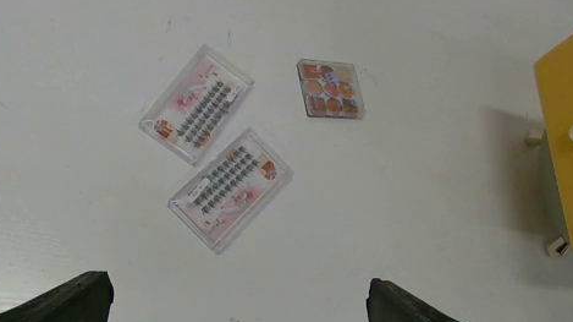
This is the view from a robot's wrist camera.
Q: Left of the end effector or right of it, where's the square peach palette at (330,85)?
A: right
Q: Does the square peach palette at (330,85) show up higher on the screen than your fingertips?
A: yes
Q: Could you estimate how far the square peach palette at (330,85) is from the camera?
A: 537mm
